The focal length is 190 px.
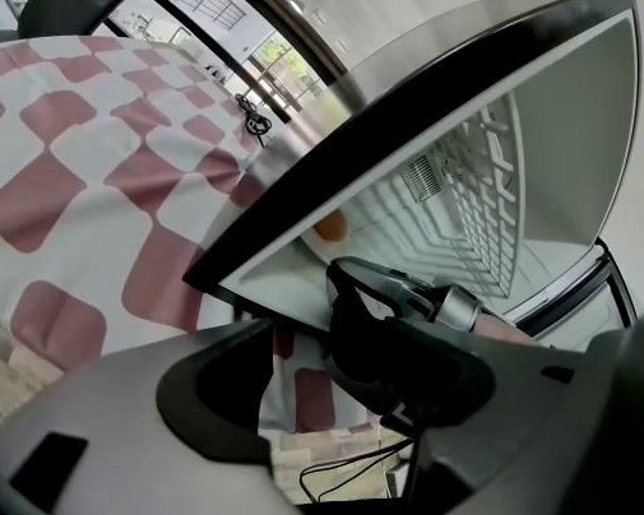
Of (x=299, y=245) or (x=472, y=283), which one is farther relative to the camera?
(x=472, y=283)

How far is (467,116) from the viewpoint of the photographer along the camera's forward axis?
0.053 meters

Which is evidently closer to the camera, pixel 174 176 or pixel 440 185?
pixel 174 176

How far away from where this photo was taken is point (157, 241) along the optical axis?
141 mm

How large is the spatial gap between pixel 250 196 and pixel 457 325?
0.570 feet

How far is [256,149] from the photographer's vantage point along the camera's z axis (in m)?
0.351

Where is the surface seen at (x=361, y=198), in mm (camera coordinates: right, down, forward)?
(66, -99, 308)

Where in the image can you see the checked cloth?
(79, 186)

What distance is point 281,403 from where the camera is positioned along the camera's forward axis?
165mm

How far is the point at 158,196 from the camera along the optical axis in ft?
0.505

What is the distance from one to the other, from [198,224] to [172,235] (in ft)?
0.107

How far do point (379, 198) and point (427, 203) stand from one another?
0.101m

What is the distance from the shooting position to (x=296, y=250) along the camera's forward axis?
201mm

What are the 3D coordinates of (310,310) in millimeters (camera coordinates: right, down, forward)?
(-11, 52, 190)

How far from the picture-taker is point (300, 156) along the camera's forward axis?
0.072 meters

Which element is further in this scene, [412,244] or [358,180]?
[412,244]

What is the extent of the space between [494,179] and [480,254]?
0.240 meters

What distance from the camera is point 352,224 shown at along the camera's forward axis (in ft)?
1.151
